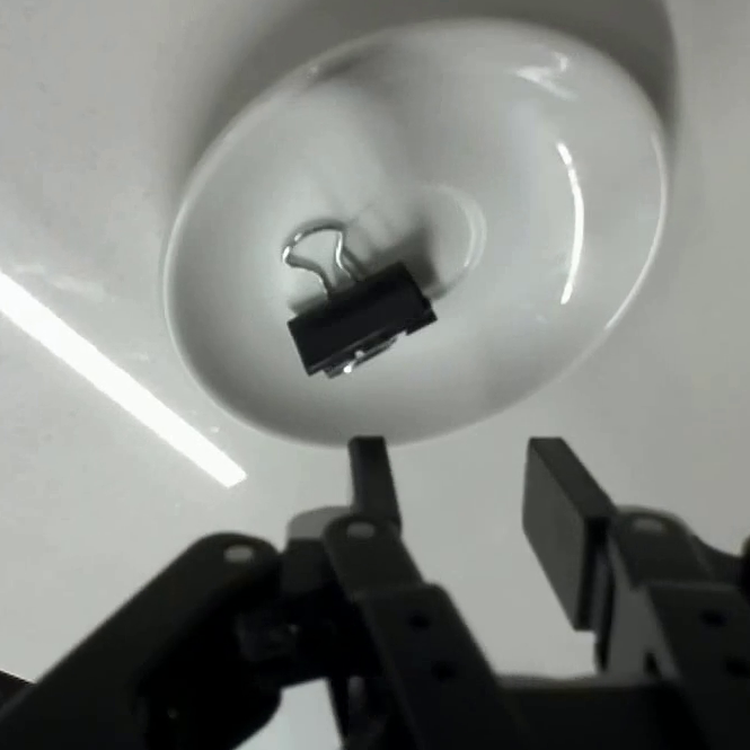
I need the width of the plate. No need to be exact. approximately 12 cm
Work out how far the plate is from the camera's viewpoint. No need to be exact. approximately 20 cm
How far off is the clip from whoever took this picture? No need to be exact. approximately 20 cm
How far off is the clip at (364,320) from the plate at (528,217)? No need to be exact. approximately 5 cm
